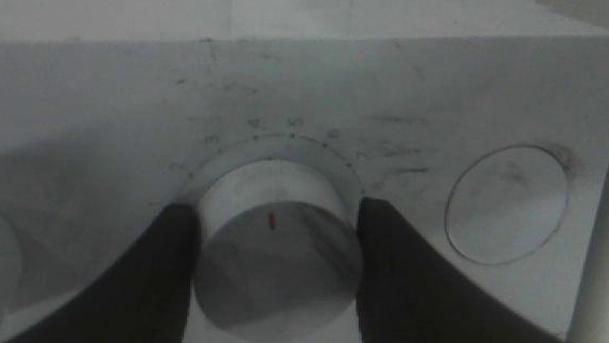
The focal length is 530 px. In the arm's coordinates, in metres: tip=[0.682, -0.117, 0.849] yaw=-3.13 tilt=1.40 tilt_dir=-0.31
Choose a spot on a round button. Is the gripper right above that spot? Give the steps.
Round button: pixel (508, 202)
Going straight down, the gripper lands at: (272, 241)
Gap right in the image ≈ -0.007 m (as if seen from straight overhead; perspective puts the point's pixel right of the landing spot)
Gap up in the image ≈ 0.005 m
Image right, in the arm's axes = (cos(yaw), sin(yaw)) = (cos(-3.13), sin(-3.13)) = (-1.000, -0.012)
Image up, in the arm's axes = (-sin(yaw), cos(yaw)) = (0.012, -1.000)
Move = gap right · image right + gap up · image up = -0.007 · (-1.000, -0.012) + 0.005 · (0.012, -1.000) = (0.007, -0.005) m
Goal = tip + move = (0.682, -0.117) + (0.007, -0.005) = (0.689, -0.122) m
Distance to move = √(0.007² + (-0.005)²) = 0.009 m
Lined up (within 0.02 m)? 0.009 < 0.02, so yes
